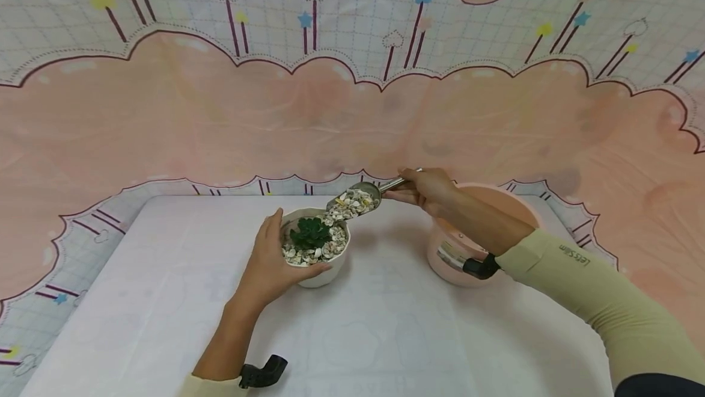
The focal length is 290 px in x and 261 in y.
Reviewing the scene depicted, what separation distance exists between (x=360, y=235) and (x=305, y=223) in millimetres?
197

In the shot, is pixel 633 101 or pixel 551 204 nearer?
pixel 633 101

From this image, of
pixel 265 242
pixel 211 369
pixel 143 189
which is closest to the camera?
pixel 211 369

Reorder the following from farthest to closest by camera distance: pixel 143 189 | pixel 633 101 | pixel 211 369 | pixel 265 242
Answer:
pixel 143 189
pixel 633 101
pixel 265 242
pixel 211 369

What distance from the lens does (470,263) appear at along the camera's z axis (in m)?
0.431

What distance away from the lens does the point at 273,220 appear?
18.64 inches

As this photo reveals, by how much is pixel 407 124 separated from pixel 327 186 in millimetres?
258

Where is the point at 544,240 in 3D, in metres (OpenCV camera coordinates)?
(0.239, 0.058, 0.346)

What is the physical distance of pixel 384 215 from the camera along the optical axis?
0.688 metres

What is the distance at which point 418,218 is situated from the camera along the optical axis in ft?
2.228

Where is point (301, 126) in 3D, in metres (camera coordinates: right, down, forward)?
(-0.097, -0.154, 0.562)

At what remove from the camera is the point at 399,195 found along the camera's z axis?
0.501m

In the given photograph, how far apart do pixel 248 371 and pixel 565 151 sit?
0.768 m

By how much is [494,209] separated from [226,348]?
0.396m

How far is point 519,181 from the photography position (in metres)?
0.726

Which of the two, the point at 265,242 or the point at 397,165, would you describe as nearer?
the point at 265,242

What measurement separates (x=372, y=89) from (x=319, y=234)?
28.9 cm

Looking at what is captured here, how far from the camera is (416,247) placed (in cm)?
61.6

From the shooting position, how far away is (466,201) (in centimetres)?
39.7

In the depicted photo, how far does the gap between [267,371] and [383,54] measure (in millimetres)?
538

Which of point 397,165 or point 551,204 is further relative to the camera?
point 551,204

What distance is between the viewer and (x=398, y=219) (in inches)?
26.78

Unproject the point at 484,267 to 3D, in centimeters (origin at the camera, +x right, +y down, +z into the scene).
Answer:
(19.2, 11.2, 40.8)
